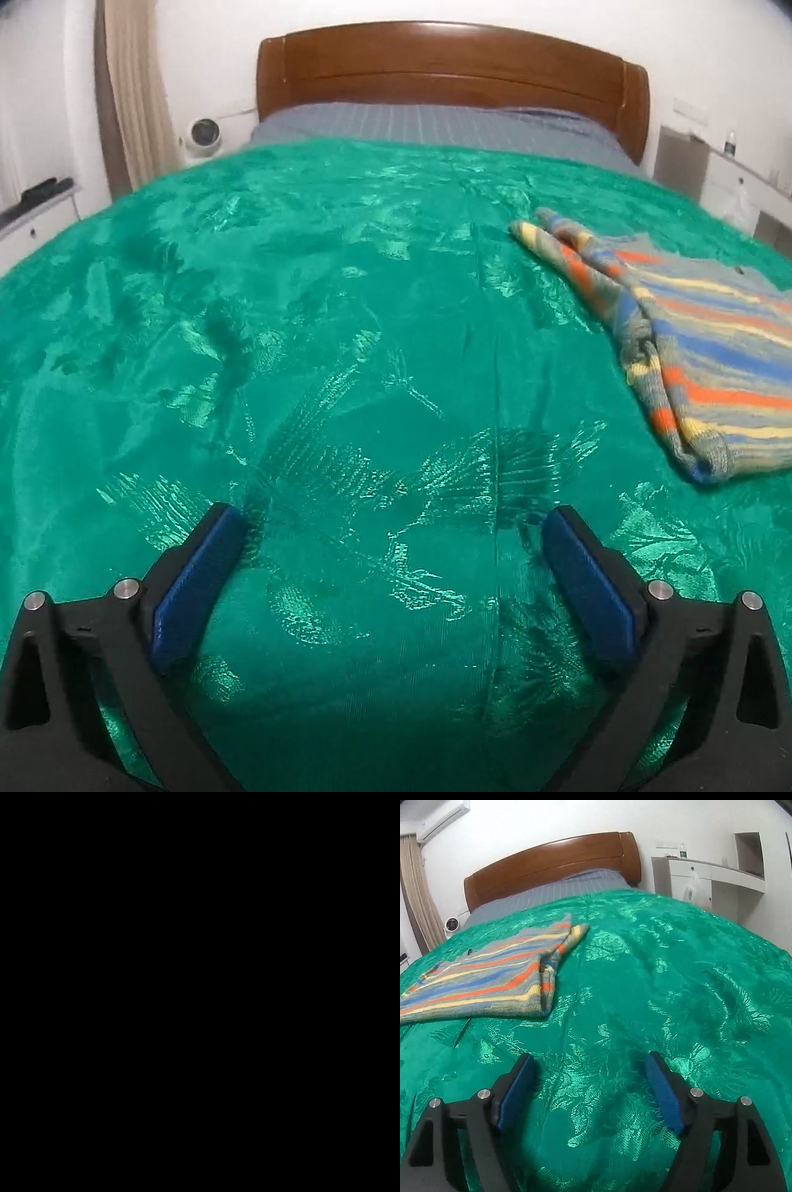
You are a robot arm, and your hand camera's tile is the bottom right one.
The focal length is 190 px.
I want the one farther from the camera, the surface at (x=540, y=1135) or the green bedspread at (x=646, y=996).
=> The green bedspread at (x=646, y=996) sits farther back.
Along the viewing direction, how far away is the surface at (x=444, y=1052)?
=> It's roughly 113 mm from the lens.
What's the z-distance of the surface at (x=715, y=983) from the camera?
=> 139 mm, roughly.
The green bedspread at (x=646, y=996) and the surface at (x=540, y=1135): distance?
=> It comes to 122 mm.
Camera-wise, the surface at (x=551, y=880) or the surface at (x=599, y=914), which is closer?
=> The closer one is the surface at (x=599, y=914).
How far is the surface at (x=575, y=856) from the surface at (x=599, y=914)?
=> My estimate is 1453 mm.
